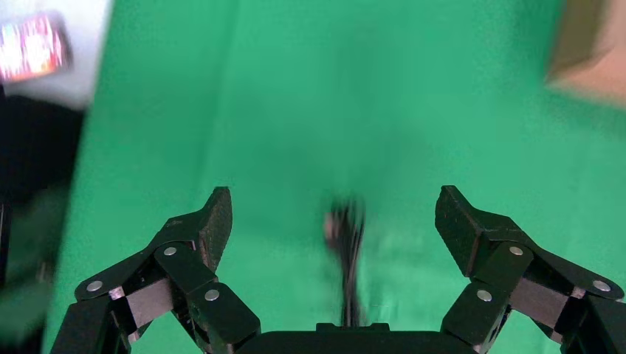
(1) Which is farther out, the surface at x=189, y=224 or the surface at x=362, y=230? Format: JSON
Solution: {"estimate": "surface at x=362, y=230"}
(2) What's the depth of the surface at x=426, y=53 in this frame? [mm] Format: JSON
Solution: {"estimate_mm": 277}
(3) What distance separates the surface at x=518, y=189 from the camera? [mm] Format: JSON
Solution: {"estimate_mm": 285}
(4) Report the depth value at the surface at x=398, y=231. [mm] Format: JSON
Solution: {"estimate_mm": 277}
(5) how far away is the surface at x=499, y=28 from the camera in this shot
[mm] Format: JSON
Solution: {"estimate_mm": 279}
